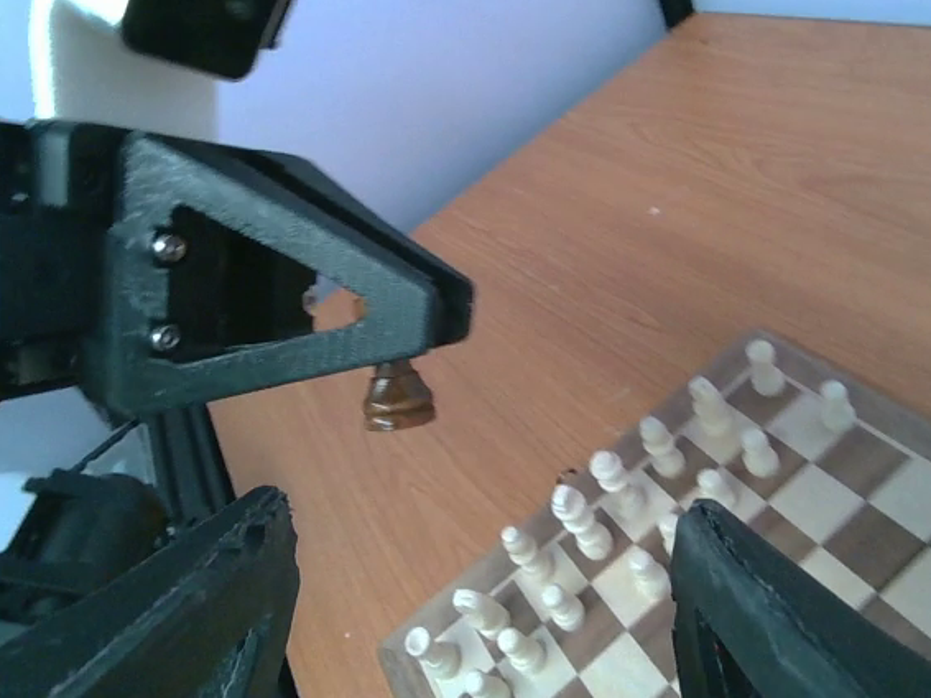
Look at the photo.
| forward gap from fingertips along the tool axis to the pawn at column 527, row 656 | 11.9 cm |
| the board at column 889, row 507 sideways correction | right 18.1 cm |
| lateral gap from the gripper to the pawn at column 527, row 656 | right 1.8 cm |
